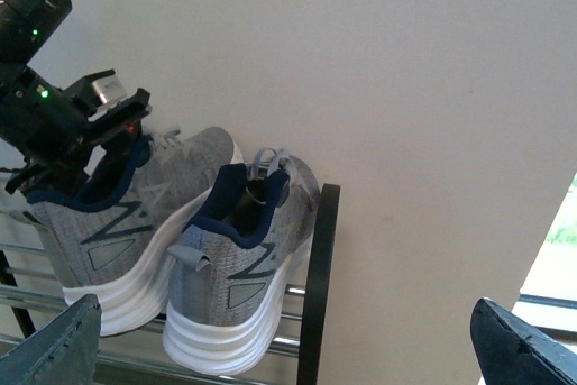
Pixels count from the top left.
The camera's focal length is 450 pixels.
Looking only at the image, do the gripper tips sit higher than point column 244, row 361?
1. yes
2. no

1

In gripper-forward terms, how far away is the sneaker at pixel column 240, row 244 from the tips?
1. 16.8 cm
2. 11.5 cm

1

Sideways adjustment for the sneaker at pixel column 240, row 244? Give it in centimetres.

1.4 cm left

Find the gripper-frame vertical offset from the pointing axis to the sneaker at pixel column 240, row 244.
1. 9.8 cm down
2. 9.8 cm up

1

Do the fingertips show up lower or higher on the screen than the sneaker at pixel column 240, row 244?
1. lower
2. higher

1

